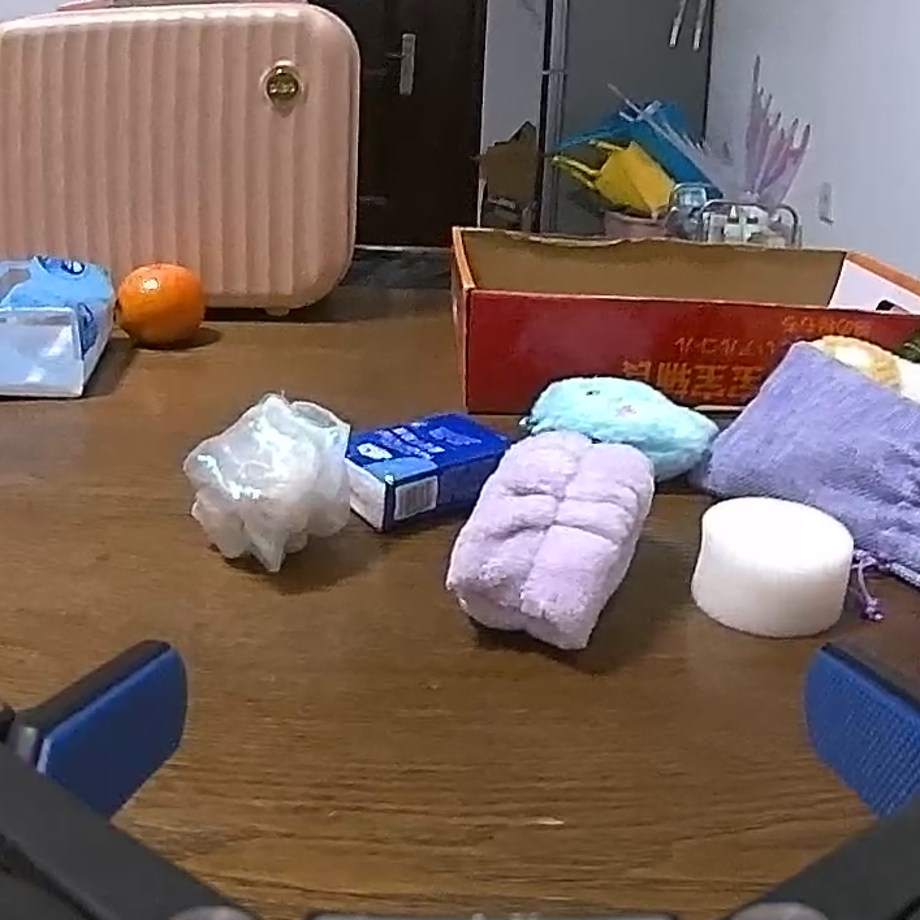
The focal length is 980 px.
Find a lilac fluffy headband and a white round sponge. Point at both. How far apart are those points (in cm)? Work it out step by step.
Lilac fluffy headband: at (553, 541), depth ≈ 32.8 cm
White round sponge: at (772, 565), depth ≈ 34.2 cm
Gap in the image plane ≈ 8.2 cm
Depth gap = 34.2 - 32.8 = 1.4 cm
Straight-line distance = √(gap in the image plane² + depth gap²) = √(8.2² + 1.4²) = 8.3 cm
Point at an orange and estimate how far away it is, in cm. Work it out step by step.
Location: (160, 301)
Edge pixels: (161, 263), (161, 348)
Size in pixels = 348 - 263 = 85 px
Actual size ≈ 6.0 cm
Distance from the camera = focal length · actual size / size in pixels = 980 · 6.0 / 85 = 69.2 cm
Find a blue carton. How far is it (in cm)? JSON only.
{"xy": [427, 467], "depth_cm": 41.4}
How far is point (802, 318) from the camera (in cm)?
54.9
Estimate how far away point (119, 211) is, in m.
0.692
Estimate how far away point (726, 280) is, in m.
0.775
